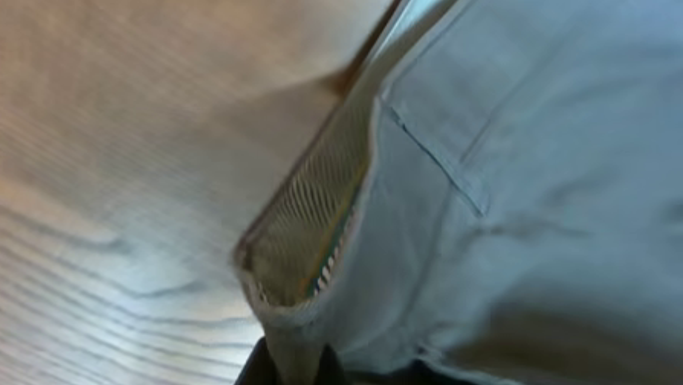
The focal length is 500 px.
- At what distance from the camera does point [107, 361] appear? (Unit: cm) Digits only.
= 22.1
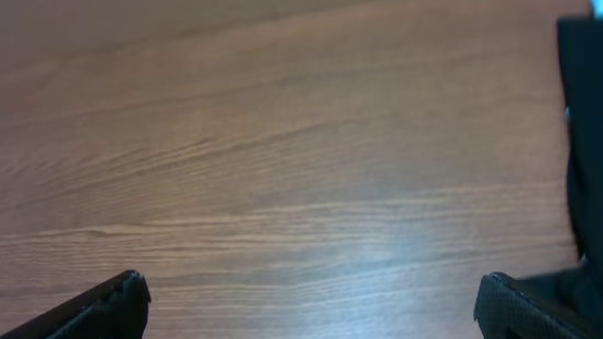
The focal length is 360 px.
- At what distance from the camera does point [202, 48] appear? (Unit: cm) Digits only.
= 62.3
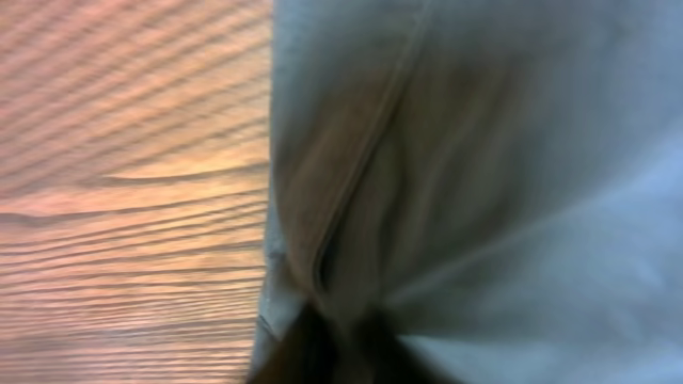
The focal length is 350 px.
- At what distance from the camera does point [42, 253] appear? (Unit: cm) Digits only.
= 16.4
